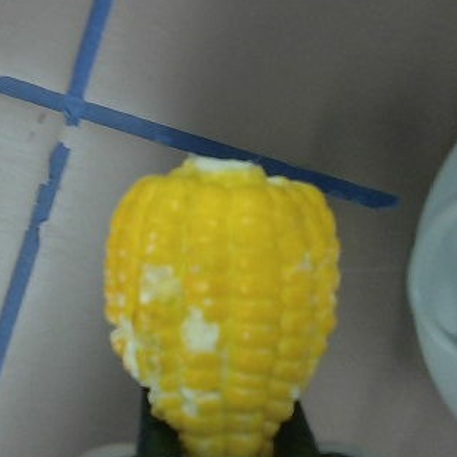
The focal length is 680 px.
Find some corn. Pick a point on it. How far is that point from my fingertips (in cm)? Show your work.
Where the fingertips would meet: pixel (214, 416), depth ≈ 16.0 cm
Corn: pixel (221, 250), depth ≈ 12.5 cm
Forward = object depth − fingertip depth = 12.5 − 16.0 = -3.5 cm
Right of the fingertips ≈ -0.1 cm
Down from the fingertips ≈ -4.3 cm
Distance = √(forward² + right² + down²) = √((-3.5)² + (-0.1)² + (-4.3)²) = 5.5 cm
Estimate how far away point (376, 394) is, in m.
0.382
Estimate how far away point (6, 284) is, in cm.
38.5
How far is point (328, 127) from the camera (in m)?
0.364
